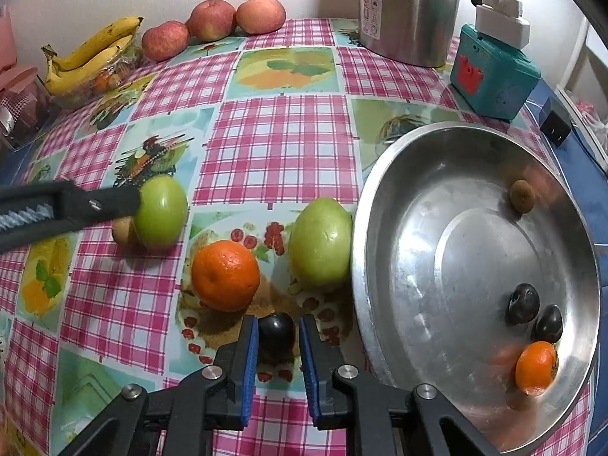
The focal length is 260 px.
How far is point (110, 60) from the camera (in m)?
0.263
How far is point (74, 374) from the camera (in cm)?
15.5
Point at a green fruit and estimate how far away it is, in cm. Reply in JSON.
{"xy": [320, 240], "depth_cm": 12.7}
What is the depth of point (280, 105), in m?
0.214
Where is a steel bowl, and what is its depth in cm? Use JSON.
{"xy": [443, 249], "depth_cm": 14.9}
